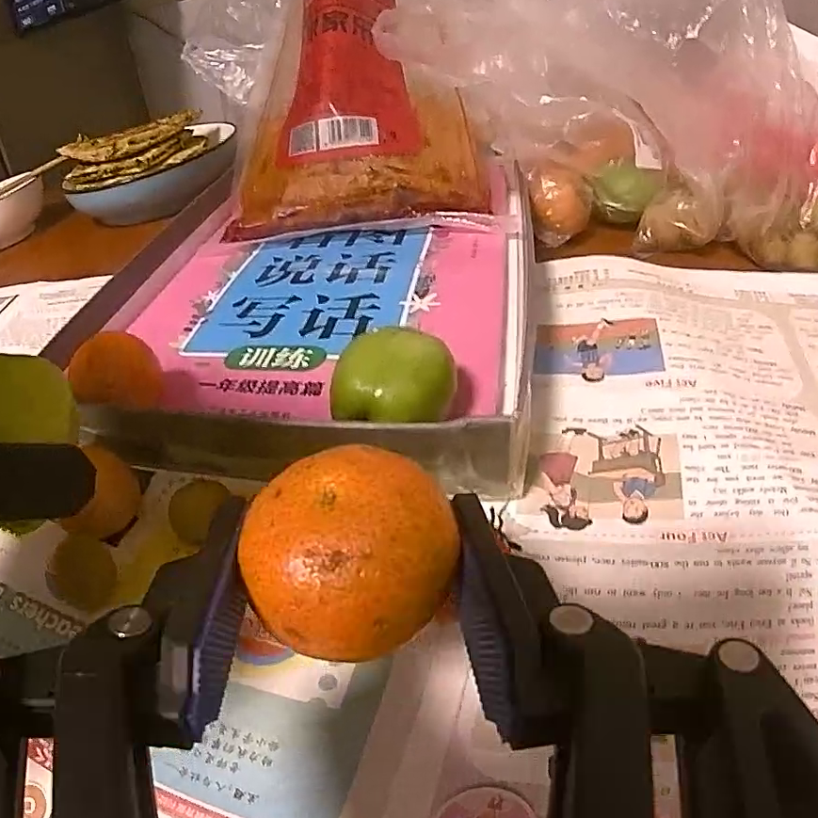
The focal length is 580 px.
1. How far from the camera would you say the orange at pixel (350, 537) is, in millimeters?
91 millimeters
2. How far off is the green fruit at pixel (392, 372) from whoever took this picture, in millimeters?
196 millimeters
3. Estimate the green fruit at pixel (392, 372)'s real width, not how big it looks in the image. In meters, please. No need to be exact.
0.04 meters
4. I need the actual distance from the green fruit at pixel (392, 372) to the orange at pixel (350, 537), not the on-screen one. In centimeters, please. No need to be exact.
11 centimeters
